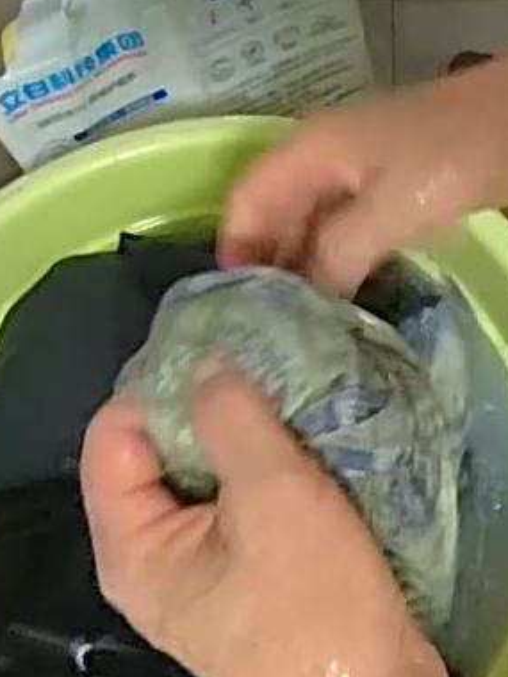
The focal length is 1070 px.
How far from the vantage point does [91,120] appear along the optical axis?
0.740 meters

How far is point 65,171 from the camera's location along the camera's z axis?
0.568 meters

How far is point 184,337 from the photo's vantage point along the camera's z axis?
32.8cm

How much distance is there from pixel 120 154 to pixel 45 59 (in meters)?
0.157

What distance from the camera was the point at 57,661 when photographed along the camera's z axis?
1.706ft

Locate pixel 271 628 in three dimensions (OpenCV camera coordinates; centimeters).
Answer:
(0.5, 6.9, 26.9)

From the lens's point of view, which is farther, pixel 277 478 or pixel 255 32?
pixel 255 32

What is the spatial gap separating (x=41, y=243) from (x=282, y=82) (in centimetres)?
27.0

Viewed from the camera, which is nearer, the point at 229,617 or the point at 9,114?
the point at 229,617

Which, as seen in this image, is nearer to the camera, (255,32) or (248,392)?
(248,392)

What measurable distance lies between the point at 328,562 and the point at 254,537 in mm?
20

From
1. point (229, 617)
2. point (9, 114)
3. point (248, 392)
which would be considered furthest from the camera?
point (9, 114)

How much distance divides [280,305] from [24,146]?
1.461ft

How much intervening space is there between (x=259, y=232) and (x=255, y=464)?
0.153m

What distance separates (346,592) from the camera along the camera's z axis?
0.272 meters

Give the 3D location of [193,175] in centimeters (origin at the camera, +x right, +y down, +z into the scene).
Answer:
(-3.3, -8.9, 58.1)

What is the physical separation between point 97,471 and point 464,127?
0.175m

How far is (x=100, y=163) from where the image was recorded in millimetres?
569

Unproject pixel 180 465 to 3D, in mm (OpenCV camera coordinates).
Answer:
(-21, 36, 320)

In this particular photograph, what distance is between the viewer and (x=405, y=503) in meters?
0.343

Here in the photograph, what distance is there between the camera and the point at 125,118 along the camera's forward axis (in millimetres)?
751

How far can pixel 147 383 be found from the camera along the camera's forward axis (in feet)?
1.061

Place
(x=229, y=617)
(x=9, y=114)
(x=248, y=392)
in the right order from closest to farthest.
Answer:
(x=229, y=617) → (x=248, y=392) → (x=9, y=114)
